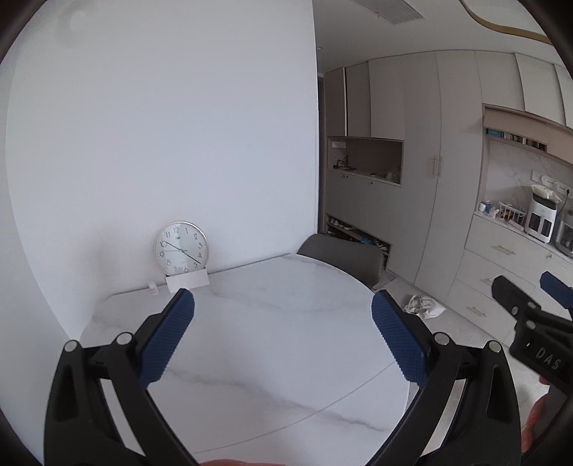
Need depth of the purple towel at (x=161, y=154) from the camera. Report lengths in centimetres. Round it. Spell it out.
Not in frame
Give me the range from the camera to the surface at (x=306, y=167). Report lengths in centimetres. Round it. Spell it out.
One hundred nine centimetres
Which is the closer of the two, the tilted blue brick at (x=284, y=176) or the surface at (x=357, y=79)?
Can't see any tilted blue brick
Find any counter and give the pixel.
(x=279, y=322)
